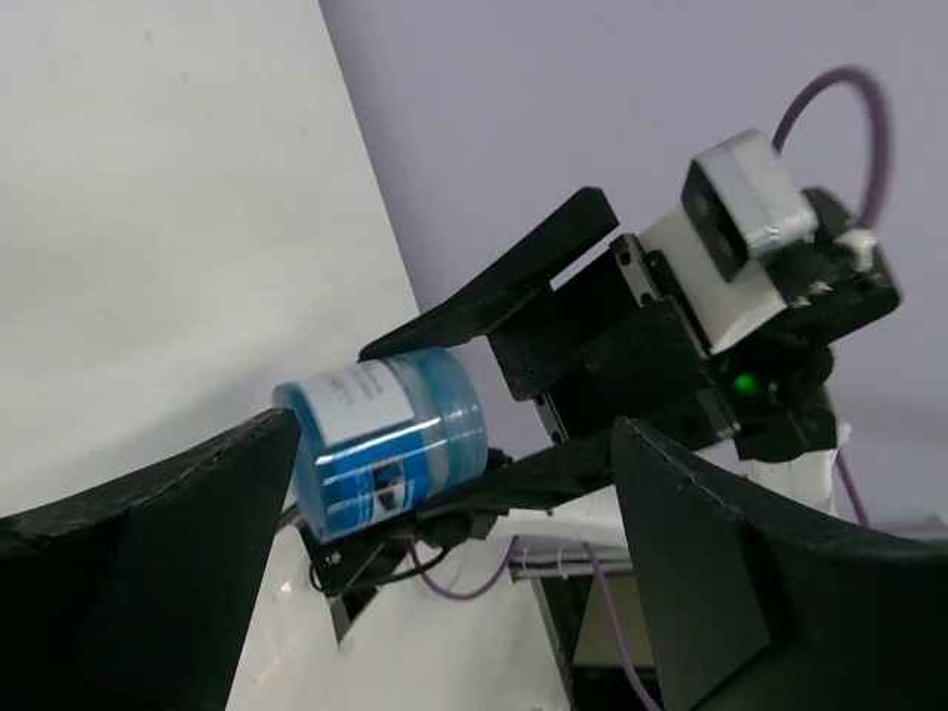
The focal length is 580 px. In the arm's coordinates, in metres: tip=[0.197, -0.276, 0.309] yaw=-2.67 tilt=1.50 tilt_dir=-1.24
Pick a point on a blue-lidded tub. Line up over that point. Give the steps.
Blue-lidded tub: at (393, 436)
Spot straight below the gripper: left of the picture
Error right in the picture ≈ 0.041 m
Error up in the picture ≈ 0.022 m
Picture right, in the arm's axes = (cos(yaw), sin(yaw)) = (cos(-2.67), sin(-2.67)) = (-0.891, -0.454)
Picture up, in the arm's axes = (-sin(yaw), cos(yaw)) = (0.454, -0.891)
Move = error right × picture right + error up × picture up = 0.041 × (-0.891, -0.454) + 0.022 × (0.454, -0.891) = (-0.027, -0.038) m
Goal = tip + move = (0.197, -0.276) + (-0.027, -0.038) = (0.170, -0.314) m
Distance to move = √((-0.027)² + (-0.038)²) = 0.047 m
Lined up already (within 0.02 m)? 0.047 ≥ 0.02, so no
